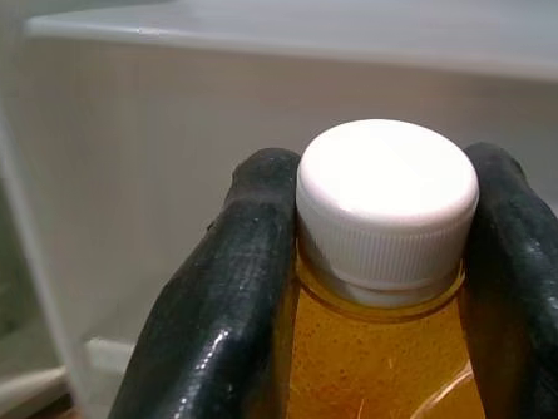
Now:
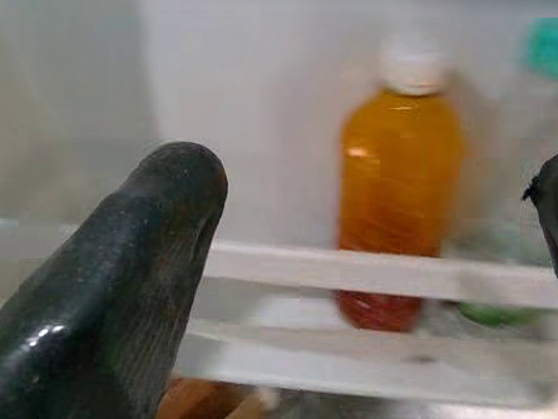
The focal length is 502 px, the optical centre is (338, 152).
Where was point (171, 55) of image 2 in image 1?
hidden
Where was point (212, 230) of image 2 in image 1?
on the gripper
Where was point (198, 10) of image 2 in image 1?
hidden
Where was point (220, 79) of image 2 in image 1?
hidden
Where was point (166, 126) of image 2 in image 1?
hidden
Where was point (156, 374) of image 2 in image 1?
on the gripper
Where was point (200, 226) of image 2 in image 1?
on the gripper
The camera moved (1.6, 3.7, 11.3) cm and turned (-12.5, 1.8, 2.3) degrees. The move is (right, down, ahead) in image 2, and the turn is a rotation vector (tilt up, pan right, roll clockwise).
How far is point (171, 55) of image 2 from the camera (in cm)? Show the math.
Same point in image 1: hidden, so can't triangulate
Estimated depth ≈ 24.3 cm
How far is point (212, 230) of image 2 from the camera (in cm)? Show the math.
Same point in image 1: it moves with the camera, so can't triangulate
Estimated depth ≈ 9.4 cm
